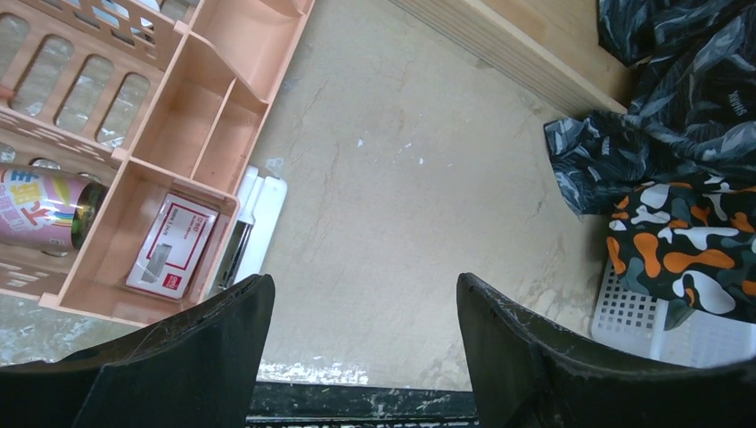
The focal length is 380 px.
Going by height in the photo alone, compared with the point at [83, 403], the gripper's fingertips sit higher.
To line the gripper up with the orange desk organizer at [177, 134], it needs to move 144mm to the left.
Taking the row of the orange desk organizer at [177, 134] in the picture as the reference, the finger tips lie below it.
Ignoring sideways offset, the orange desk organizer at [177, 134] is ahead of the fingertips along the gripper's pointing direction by 154mm.
